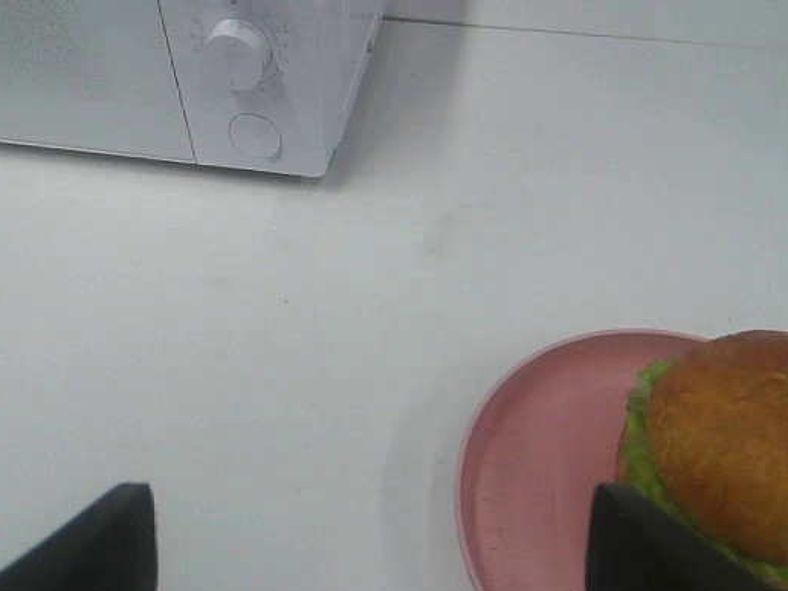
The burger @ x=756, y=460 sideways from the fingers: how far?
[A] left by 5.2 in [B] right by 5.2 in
B
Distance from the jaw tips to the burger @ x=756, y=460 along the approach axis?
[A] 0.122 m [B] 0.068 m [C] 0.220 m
A
